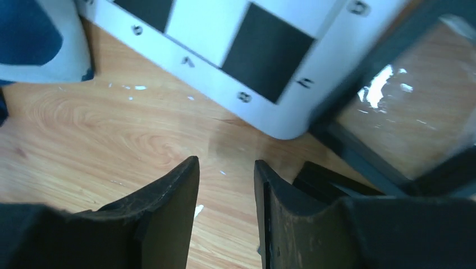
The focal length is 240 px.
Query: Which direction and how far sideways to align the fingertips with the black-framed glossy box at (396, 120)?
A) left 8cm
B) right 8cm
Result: B
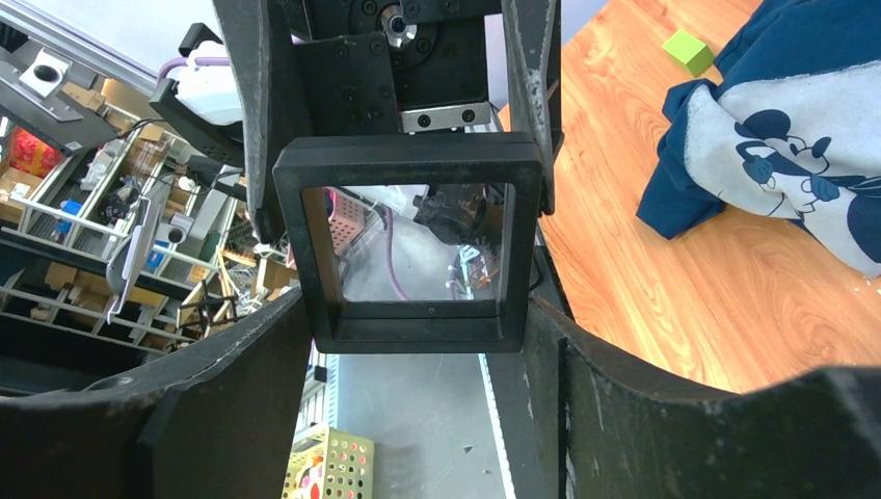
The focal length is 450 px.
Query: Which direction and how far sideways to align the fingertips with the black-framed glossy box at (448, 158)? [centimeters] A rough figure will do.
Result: right 1cm
